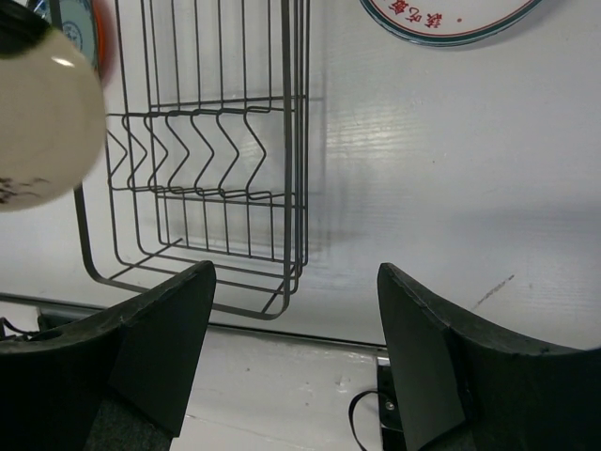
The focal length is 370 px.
Q1. Find the real distance, not the image one, between the spot at pixel column 171, row 432 and the spot at pixel column 441, row 86. Tell me briefly.
A1. It's about 323 mm.

Q2. Can you measure the spot at pixel column 311, row 167 to the spot at pixel column 284, row 313? Tell me briefly.
A2. It's about 176 mm.

Q3. Need depth of the spot at pixel column 165, row 70 from the camera. Tell me briefly.
A3. About 440 mm from the camera.

Q4. Depth of the spot at pixel column 311, row 167 from the viewer? Tell me briefly.
A4. Looks like 388 mm.

Q5. Checking: how far is the spot at pixel column 300, row 317 from my camera right now? Tell me briefly.
A5. About 430 mm.

